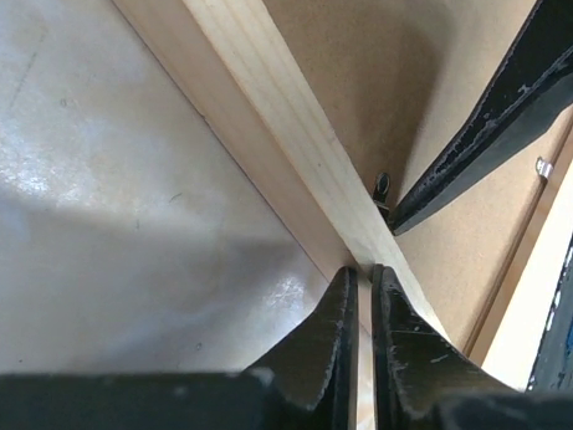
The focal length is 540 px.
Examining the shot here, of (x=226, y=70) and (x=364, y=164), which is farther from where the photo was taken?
(x=364, y=164)

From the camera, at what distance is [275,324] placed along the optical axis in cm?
15.2

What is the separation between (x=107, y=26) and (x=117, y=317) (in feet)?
0.19

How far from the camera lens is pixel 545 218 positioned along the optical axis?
0.25m

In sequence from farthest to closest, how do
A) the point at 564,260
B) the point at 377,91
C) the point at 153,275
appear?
the point at 564,260
the point at 377,91
the point at 153,275

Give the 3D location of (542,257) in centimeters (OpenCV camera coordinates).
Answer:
(16.1, 2.7, 31.8)

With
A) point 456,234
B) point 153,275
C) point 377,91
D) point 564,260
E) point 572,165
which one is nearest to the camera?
point 153,275

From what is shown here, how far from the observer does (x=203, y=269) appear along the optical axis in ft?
0.43

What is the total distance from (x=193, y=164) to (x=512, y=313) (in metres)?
0.24

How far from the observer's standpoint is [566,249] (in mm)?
352

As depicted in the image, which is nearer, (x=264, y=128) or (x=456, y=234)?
(x=264, y=128)

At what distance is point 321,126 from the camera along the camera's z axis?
11.9 centimetres

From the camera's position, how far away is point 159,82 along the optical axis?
0.371 feet

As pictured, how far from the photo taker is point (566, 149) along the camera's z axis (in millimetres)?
270

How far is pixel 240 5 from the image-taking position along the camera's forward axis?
0.320 ft

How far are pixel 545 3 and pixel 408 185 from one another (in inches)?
2.85

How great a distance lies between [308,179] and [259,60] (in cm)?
2.9

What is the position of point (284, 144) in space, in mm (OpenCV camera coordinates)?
(0, -15, 113)

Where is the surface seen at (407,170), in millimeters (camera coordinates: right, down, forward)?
(40, -14, 172)

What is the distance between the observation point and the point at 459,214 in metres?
0.20

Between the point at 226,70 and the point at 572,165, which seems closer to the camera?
the point at 226,70

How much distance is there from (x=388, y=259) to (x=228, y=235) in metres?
0.05

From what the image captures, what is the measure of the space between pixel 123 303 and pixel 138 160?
3.0 cm
